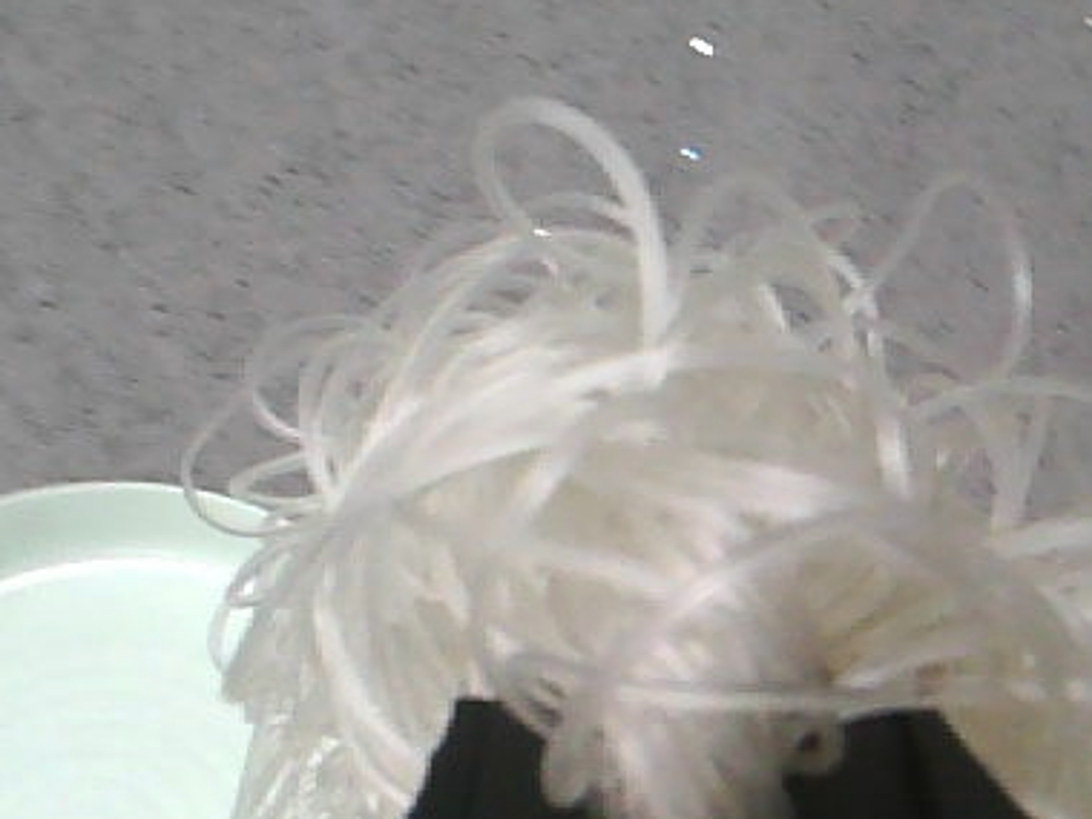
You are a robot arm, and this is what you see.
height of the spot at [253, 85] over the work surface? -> 0 mm
